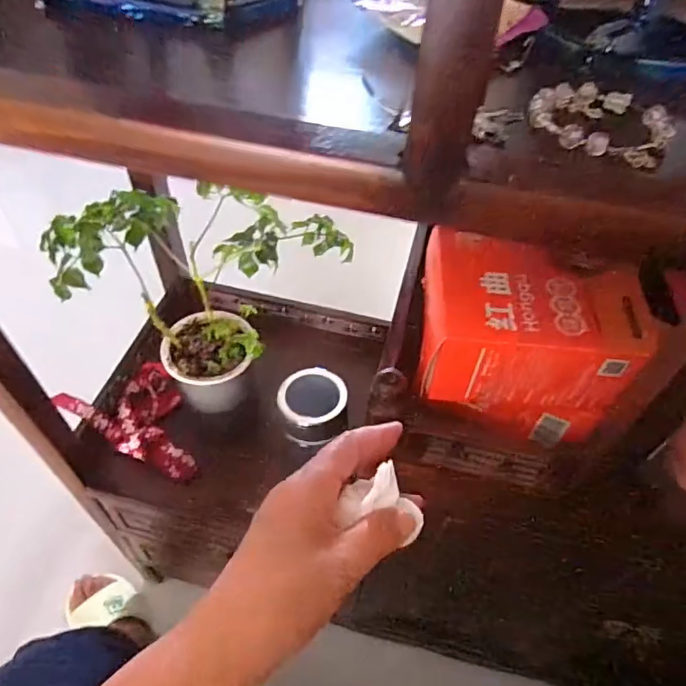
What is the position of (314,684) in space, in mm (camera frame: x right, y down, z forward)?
(-80, 951, 1436)

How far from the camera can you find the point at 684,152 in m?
0.35

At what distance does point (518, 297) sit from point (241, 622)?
0.822 feet

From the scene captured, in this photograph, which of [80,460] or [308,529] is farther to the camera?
[80,460]

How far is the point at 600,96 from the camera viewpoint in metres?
0.29

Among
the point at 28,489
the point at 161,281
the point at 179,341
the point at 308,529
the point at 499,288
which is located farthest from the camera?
the point at 28,489

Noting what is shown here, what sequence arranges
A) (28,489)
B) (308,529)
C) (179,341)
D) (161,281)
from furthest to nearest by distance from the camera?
(28,489) → (161,281) → (179,341) → (308,529)

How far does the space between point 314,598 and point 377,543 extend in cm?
4.4

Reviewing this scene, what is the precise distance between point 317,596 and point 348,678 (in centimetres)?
149.2

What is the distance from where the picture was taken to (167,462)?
2.167 ft

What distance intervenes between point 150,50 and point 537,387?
0.36 m

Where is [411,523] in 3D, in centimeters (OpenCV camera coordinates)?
(3.5, 9.1, 26.4)

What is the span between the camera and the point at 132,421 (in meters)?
0.70

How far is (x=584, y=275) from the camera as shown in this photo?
1.167 feet

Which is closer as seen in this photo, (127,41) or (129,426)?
(127,41)

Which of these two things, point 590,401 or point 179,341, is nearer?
point 590,401

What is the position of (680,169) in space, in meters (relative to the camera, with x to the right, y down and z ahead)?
(0.220, -0.113, 0.352)

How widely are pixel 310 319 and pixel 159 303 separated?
23.0cm

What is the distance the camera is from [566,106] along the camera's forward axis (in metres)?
0.28

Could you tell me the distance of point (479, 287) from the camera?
34.7cm

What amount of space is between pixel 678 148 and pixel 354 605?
666 mm

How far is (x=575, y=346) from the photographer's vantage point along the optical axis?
1.056 ft

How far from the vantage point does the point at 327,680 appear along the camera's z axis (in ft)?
4.76
